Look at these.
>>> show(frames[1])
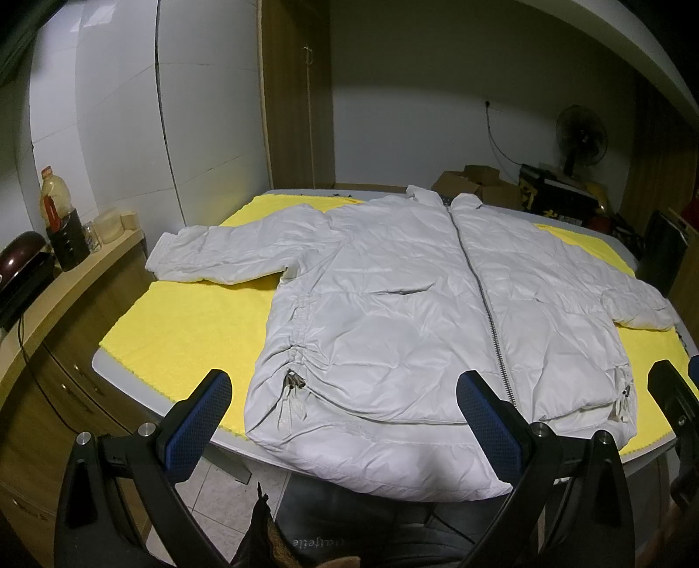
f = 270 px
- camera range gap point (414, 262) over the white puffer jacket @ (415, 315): 4 inches
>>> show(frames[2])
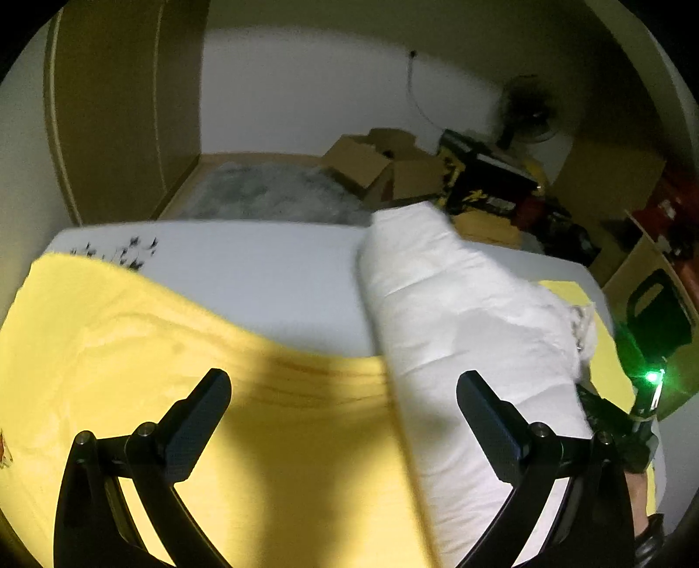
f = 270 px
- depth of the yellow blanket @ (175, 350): 10 inches
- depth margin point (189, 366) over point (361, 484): 2 inches
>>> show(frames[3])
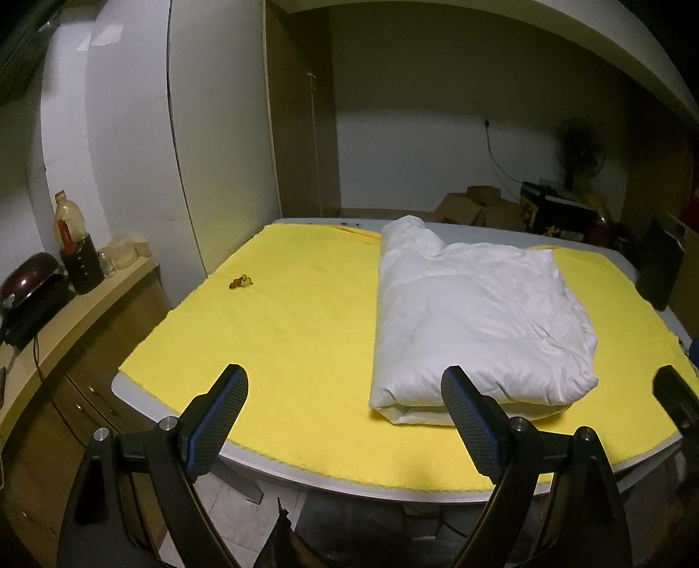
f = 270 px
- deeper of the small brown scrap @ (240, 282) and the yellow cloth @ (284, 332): The small brown scrap
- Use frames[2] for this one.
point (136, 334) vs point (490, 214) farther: Point (490, 214)
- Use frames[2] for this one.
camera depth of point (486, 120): 51 inches
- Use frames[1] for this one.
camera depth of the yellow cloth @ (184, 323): 15 inches
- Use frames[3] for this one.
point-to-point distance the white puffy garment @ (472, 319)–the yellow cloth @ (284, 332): 12 inches
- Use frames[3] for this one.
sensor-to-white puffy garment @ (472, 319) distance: 11 inches
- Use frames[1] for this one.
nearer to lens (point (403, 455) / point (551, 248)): Point (403, 455)
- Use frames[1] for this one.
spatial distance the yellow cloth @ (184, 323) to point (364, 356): 11 inches
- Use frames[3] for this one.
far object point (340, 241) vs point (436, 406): Point (340, 241)
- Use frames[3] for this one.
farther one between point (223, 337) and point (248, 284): Point (248, 284)
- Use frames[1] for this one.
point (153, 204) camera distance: 21 inches
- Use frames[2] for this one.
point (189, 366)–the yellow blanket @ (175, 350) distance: 1 inch
